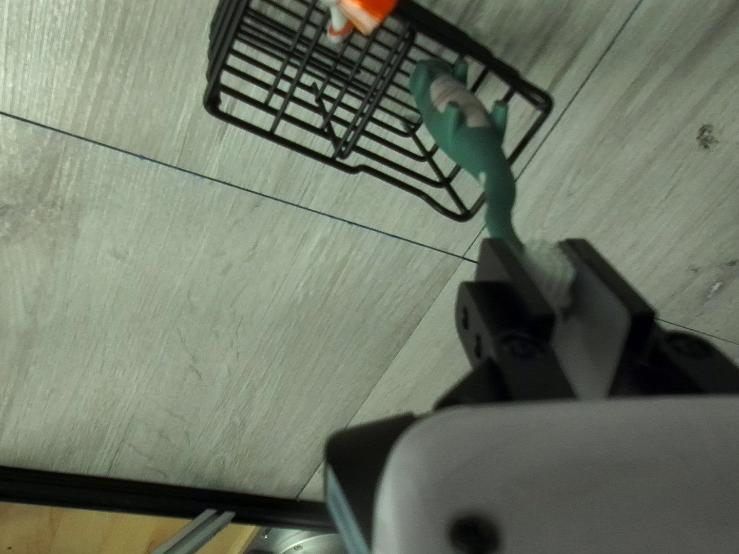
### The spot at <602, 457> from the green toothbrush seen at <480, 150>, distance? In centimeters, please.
14.1 centimeters

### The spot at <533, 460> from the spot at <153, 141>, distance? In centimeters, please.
27.5 centimeters

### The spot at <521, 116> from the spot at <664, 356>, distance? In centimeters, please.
24.0 centimeters

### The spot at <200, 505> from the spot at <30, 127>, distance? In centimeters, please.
35.5 centimeters

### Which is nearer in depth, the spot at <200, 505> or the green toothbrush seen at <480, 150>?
the green toothbrush seen at <480, 150>

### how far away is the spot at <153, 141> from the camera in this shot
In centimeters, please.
29.3 centimeters

